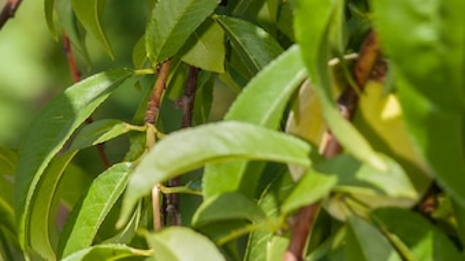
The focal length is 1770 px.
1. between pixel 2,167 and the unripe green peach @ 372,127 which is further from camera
Pixel 2,167
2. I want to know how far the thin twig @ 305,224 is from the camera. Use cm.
62.1cm
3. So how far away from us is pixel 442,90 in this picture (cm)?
49.2cm
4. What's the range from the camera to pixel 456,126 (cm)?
50.3cm
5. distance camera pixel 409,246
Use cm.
63.3cm
